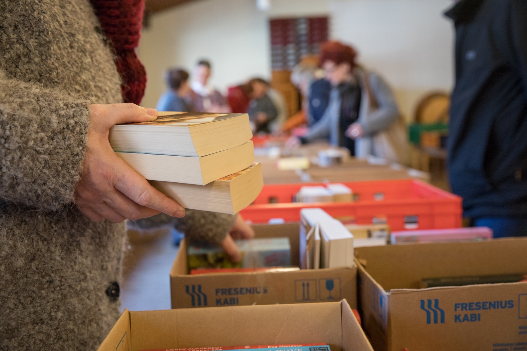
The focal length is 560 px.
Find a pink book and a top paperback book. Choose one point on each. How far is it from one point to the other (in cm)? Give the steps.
Pink book: at (443, 235), depth: about 114.0 cm
Top paperback book: at (182, 134), depth: about 66.1 cm
Difference across the image: about 48.9 cm
Depth difference = 114.0 - 66.1 = 47.9 cm
Distance = sqrt(difference across the image^2 + depth difference^2) = sqrt(48.9^2 + 47.9^2) = 68.5 cm
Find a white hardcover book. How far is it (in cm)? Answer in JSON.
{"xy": [336, 244], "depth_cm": 88.6}
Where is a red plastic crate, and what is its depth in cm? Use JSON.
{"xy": [368, 205], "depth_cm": 132.9}
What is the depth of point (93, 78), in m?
0.76
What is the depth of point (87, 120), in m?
0.67
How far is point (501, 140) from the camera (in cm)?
147.2
